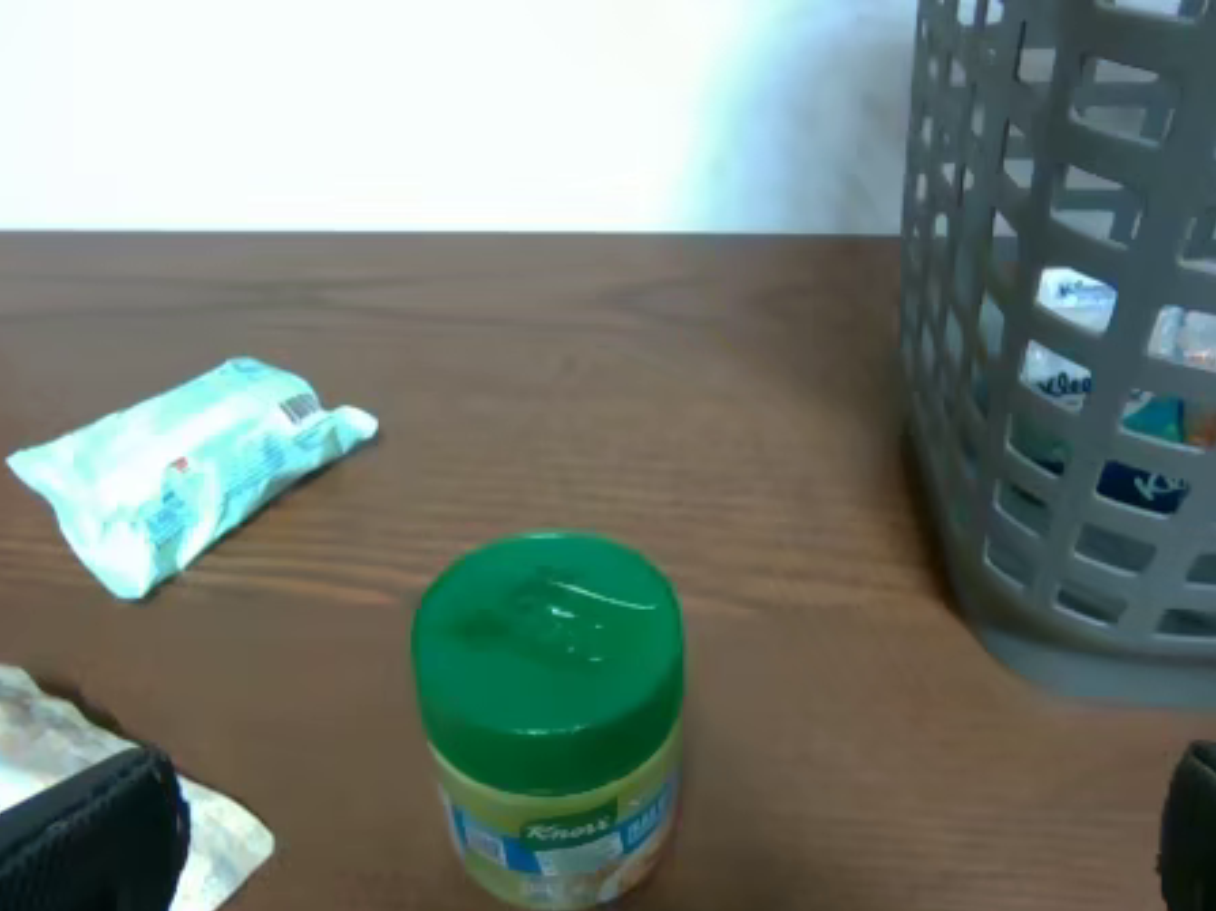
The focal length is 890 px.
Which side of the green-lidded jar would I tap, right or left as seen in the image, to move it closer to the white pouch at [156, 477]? Right
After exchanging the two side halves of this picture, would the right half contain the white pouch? Yes
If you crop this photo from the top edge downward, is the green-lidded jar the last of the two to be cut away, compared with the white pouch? Yes
